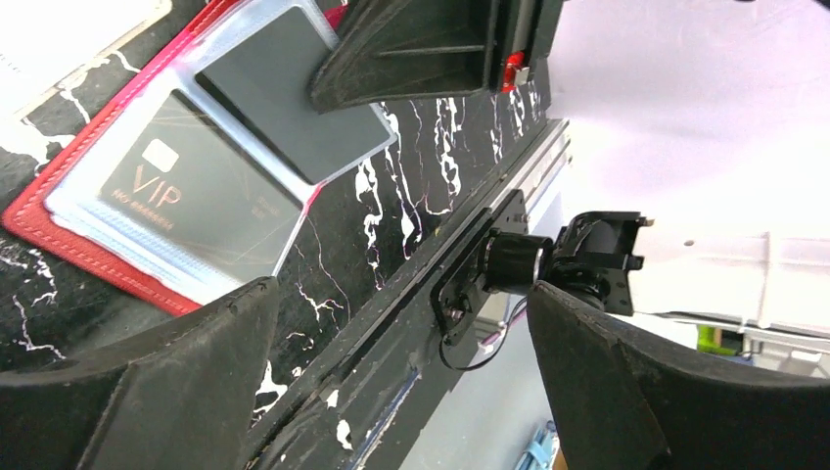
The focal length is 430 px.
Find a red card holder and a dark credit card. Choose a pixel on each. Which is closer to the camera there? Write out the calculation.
Red card holder: at (26, 219), depth ≈ 14.3 cm
Dark credit card: at (188, 185), depth ≈ 17.5 cm
Comparison: 14.3 < 17.5
Answer: red card holder
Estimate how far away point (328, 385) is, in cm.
28.7
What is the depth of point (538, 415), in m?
0.672
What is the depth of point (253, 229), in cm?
20.4
